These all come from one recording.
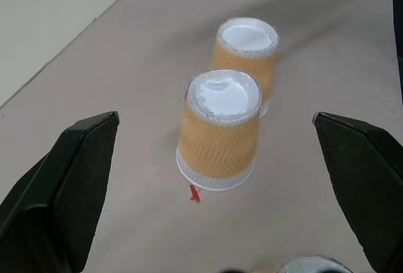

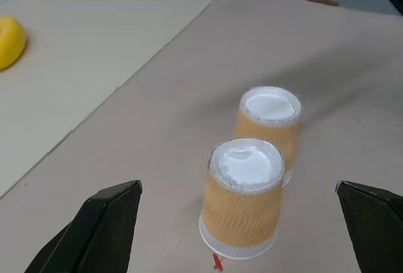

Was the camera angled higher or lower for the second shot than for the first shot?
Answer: higher
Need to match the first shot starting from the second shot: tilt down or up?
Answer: down
